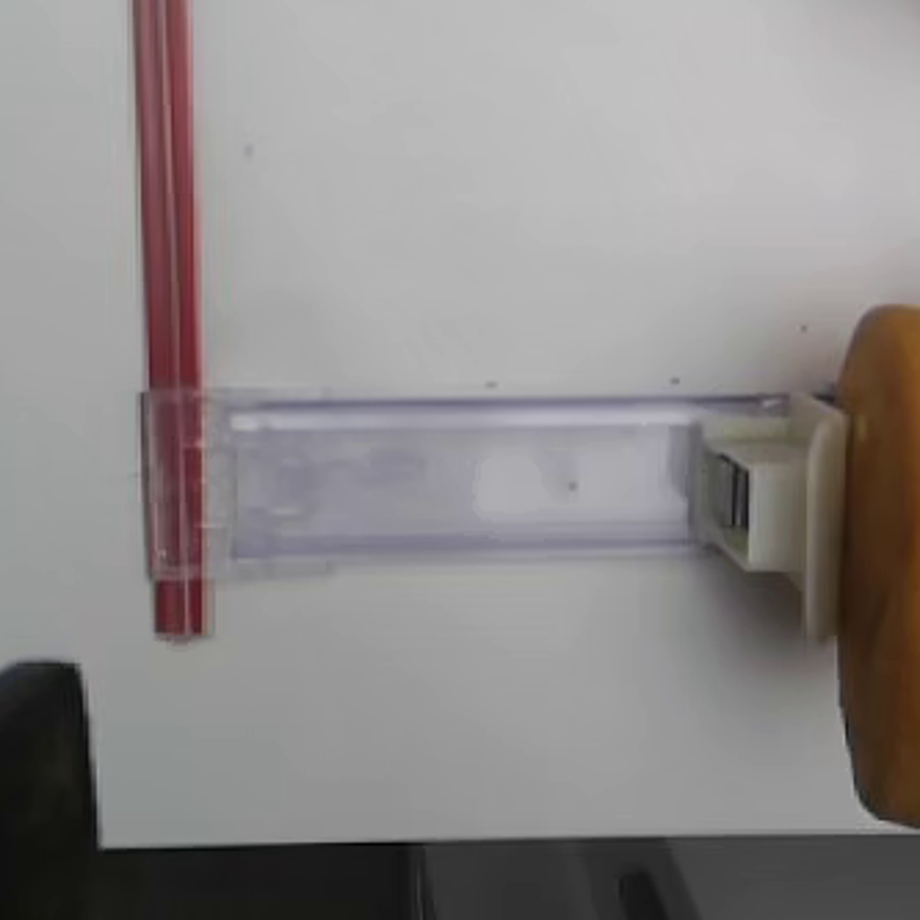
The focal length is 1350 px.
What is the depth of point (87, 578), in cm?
28.3
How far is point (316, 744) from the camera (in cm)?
29.4
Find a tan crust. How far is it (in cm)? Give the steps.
Position in the image: (918, 490)
Edges: (914, 310), (914, 824)
Size in the image = 824 - 310 = 514 px
True size: about 8.3 cm
Depth = focal length * true size / size in the image = 1350 * 8.3 / 514 = 21.8 cm
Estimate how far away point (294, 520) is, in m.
0.284
